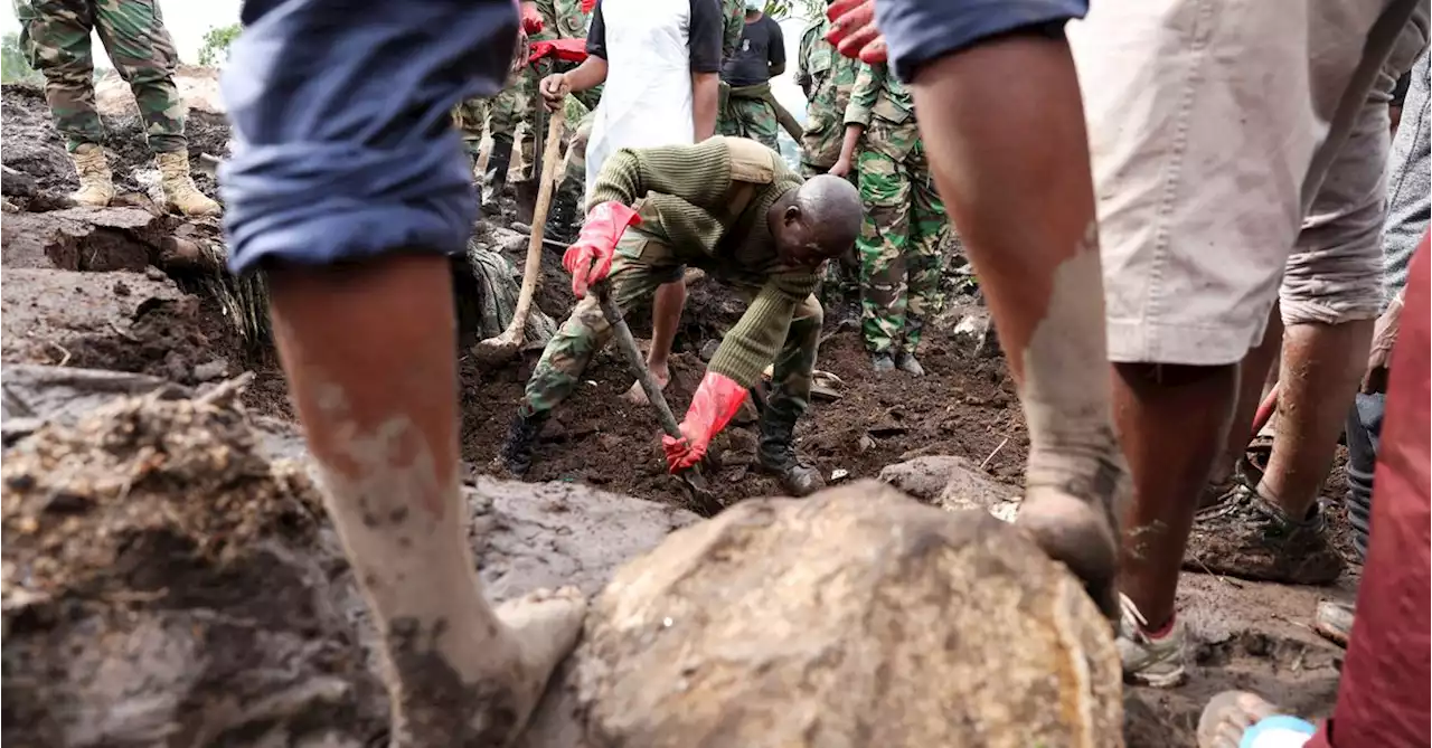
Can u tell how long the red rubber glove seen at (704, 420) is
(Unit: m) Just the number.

0.29

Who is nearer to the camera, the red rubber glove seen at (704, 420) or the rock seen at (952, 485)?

rock

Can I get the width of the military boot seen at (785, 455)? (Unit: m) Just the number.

0.11

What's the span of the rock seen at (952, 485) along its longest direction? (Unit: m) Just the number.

0.30

